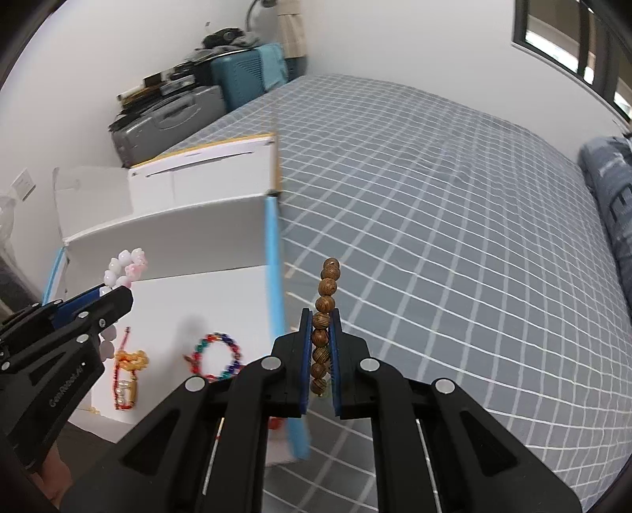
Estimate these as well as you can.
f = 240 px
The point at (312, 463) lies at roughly 18 cm from the camera.
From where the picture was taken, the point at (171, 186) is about 41 cm away.
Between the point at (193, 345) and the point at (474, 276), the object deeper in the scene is the point at (474, 276).
